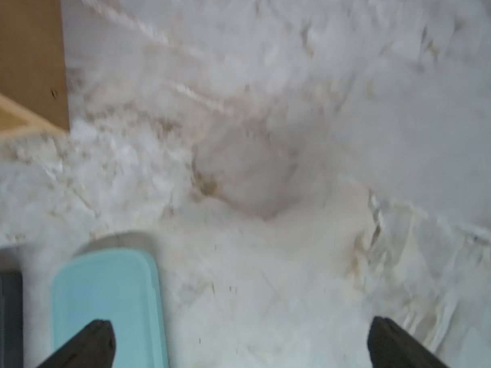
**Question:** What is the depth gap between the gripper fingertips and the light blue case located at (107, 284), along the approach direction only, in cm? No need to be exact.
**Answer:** Around 8cm forward.

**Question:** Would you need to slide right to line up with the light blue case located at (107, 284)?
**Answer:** no

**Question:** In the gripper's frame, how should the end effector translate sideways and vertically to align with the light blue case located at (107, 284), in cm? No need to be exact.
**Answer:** You'd move 10cm left and 7cm down.

